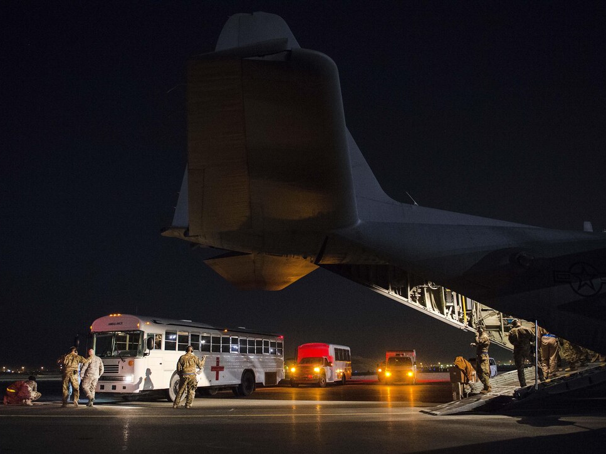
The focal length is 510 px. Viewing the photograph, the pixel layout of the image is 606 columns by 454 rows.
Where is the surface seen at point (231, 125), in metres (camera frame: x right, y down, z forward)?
(-1.01, -1.44, 7.19)

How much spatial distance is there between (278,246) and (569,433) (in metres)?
6.34

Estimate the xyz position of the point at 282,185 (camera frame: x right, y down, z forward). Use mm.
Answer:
(-347, -707, 8539)

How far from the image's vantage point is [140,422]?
10.3 metres

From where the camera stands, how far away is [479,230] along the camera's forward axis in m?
11.1

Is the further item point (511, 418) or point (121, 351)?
point (121, 351)

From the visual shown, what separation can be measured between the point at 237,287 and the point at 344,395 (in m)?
7.57

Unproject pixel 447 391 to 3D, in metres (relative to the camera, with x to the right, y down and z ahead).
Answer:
(6.63, 7.51, 23.14)

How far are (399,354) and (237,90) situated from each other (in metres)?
29.2

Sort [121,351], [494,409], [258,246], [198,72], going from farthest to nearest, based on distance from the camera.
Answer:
[121,351] → [494,409] → [258,246] → [198,72]

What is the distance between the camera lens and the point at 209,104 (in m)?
6.80

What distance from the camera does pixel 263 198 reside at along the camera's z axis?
8912mm

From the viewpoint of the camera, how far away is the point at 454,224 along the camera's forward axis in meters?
11.2

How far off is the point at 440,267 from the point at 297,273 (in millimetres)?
5500

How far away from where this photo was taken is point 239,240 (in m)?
10.4

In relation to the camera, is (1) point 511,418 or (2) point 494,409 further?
(2) point 494,409

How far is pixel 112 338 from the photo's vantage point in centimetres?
1597

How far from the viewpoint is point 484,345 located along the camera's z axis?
1339cm

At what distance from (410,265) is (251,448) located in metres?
5.13

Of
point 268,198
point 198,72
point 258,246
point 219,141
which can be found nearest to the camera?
point 198,72

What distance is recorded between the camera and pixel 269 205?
914 centimetres

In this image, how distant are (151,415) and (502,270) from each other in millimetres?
8385

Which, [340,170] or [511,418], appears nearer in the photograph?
[340,170]
